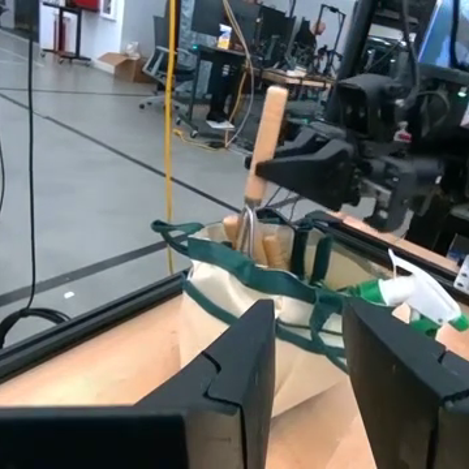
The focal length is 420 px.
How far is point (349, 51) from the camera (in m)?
1.110
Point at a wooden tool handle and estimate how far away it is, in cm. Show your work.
Position in the image: (276, 95)
Edges: (251, 204), (279, 88)
Size in pixels = √((279 - 251)² + (204 - 88)²) = 119 px
Real size ≈ 9.8 cm
Distance = focal length × real size / size in pixels = 420 × 9.8 / 119 = 34.6 cm
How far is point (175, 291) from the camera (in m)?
0.524
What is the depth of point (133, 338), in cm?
44.1
